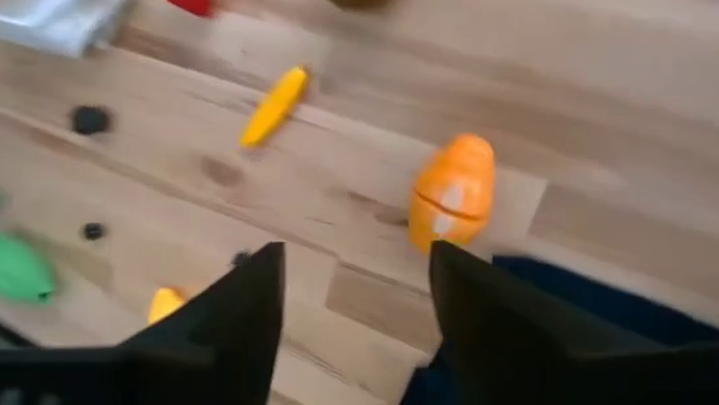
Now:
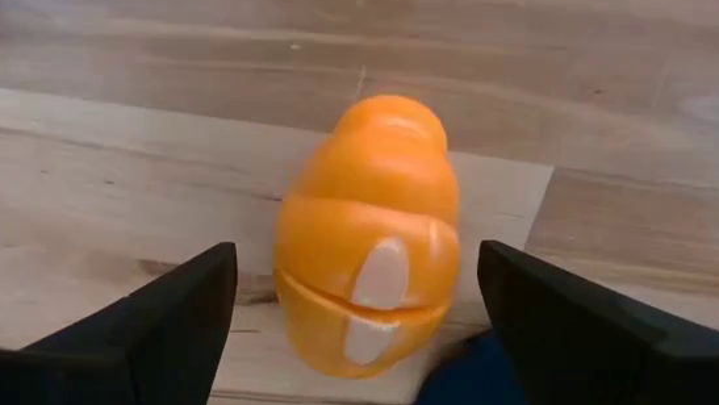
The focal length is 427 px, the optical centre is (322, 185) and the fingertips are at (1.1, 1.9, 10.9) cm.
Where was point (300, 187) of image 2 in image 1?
[428, 164]
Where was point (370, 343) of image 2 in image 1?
[444, 225]
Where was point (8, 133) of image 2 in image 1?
[321, 128]
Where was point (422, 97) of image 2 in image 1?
[491, 139]
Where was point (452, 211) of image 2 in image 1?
[488, 181]
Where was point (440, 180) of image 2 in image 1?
[487, 168]
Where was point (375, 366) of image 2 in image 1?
[444, 235]
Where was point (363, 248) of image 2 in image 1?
[449, 184]
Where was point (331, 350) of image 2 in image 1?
[428, 226]
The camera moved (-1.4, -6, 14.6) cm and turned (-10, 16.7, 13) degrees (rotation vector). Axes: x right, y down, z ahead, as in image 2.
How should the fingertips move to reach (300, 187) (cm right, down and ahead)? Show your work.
Match in image 1: (428, 164)
Lens distortion: small
Corrected for the turn = (428, 164) rotated by (10, -16.7, -13) degrees = (287, 80)
Parallax in y = 80 - 187 = -107 px
Pixels from centre = 80 - 185 = -105 px
Depth = (focal length × move down - pixels from centre × move ahead) / parallax = (427 × (-6) - (-105) × 14.6) / (-107) = (-2562 - (-1533)) / (-107) = -1029 / (-107) = 9.6 cm
Right of the camera = (x - centre x) × depth / focal length = (300 - 322) × 9.6 / 427 = -0.5 cm
Down from the camera = (y - centre y) × depth / focal length = (187 - 185) × 9.6 / 427 = 0.0 cm
From the fingertips = (right, down, depth) - fingertips = (-0.5, 0.0, 9.6) - (1.1, 1.9, 10.9) = (-1.6, -1.9, -1.3) cm
Between the fingers? no
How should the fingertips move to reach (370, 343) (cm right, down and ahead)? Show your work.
Match in image 1: (444, 225)
Lens distortion: small
Corrected for the turn = (444, 225) rotated by (10, -16.7, -13) degrees = (315, 137)
Parallax in y = 137 - 343 = -206 px
Pixels from centre = 137 - 185 = -48 px
Depth = (focal length × move down - pixels from centre × move ahead) / parallax = (427 × (-6) - (-48) × 14.6) / (-206) = (-2562 - (-700.8)) / (-206) = -1861.2 / (-206) = 9.0 cm
Right of the camera = (x - centre x) × depth / focal length = (370 - 322) × 9.0 / 427 = 1.0 cm
Down from the camera = (y - centre y) × depth / focal length = (343 - 185) × 9.0 / 427 = 3.3 cm
From the fingertips = (right, down, depth) - fingertips = (1.0, 3.3, 9.0) - (1.1, 1.9, 10.9) = (-0.1, 1.4, -1.9) cm
Between the fingers? yes
